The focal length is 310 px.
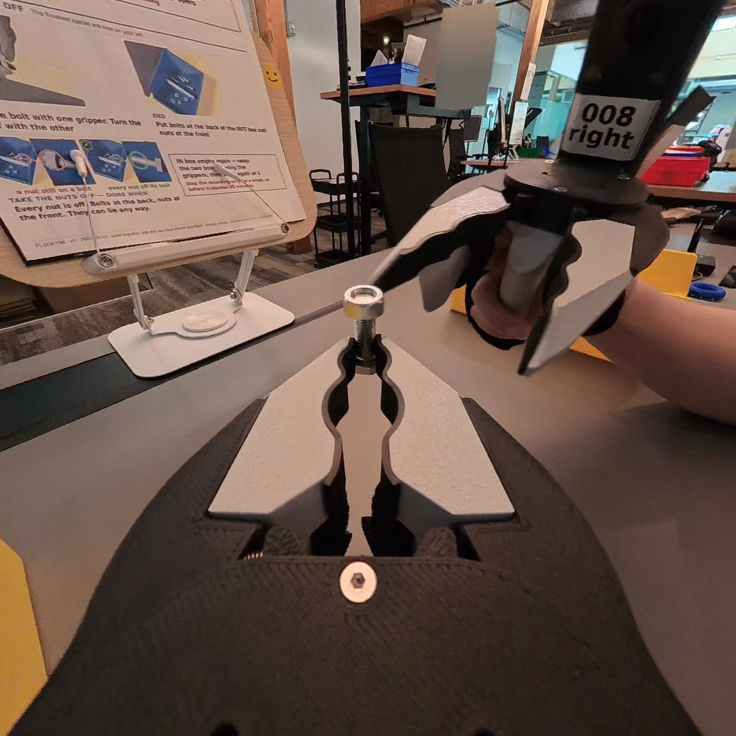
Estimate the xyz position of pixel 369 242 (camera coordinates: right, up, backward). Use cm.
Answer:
(1.5, 109.7, -270.7)

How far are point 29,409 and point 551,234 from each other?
494mm

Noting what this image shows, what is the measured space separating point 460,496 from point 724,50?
794.9 cm

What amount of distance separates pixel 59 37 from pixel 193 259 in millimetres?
186

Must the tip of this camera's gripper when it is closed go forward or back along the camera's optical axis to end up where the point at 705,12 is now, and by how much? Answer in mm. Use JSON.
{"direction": "back", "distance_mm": 33}

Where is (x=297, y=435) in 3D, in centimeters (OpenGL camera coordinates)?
(-1.9, -1.8, -8.3)

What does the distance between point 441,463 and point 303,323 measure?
0.433 meters

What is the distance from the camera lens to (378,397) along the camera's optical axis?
1.123 feet

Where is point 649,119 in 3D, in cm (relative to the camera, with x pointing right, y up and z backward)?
(13.8, 12.2, -15.1)

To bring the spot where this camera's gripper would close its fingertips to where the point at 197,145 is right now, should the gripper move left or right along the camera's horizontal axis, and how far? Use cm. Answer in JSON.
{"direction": "left", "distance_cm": 18.1}

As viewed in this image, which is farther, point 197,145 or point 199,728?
point 197,145

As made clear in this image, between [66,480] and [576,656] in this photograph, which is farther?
[66,480]

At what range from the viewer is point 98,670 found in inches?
1.74

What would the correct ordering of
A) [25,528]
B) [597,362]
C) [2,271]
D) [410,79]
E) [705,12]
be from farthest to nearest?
[410,79], [597,362], [2,271], [25,528], [705,12]

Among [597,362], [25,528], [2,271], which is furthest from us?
[597,362]

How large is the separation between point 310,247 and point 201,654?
11.364ft

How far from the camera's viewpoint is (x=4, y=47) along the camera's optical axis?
23.6 cm

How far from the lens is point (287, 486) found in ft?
0.228

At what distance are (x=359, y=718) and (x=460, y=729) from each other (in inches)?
0.48

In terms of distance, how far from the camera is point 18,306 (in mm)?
1962

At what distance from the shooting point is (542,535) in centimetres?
6.0

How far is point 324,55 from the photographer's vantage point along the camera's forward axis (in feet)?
14.184

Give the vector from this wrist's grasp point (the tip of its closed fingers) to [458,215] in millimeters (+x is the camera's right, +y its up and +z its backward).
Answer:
(46, 63, -3)

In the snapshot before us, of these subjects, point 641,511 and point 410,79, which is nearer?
point 641,511

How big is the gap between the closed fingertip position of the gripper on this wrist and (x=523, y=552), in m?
0.111

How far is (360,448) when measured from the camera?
0.935 feet

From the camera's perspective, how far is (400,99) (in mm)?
2073
